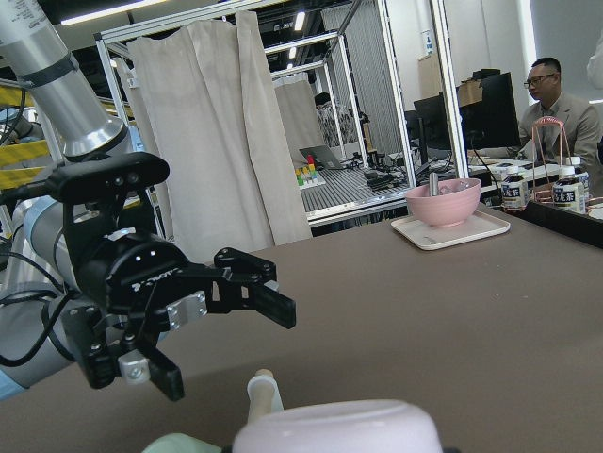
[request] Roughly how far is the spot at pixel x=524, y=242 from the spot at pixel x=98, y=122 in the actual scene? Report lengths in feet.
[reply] 2.7 feet
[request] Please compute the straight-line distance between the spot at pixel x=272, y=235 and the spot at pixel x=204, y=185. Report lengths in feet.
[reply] 1.2 feet
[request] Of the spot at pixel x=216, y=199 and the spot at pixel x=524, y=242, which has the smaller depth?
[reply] the spot at pixel x=524, y=242
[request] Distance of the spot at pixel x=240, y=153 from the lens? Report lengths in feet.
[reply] 6.2 feet
